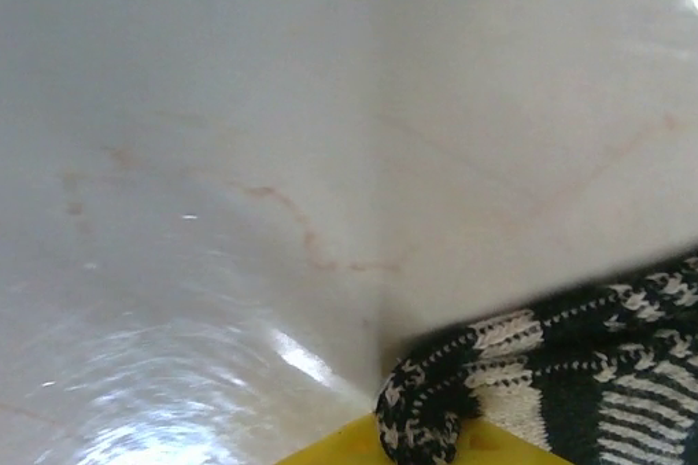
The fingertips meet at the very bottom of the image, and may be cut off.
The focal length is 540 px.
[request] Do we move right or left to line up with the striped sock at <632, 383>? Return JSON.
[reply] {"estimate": "right"}
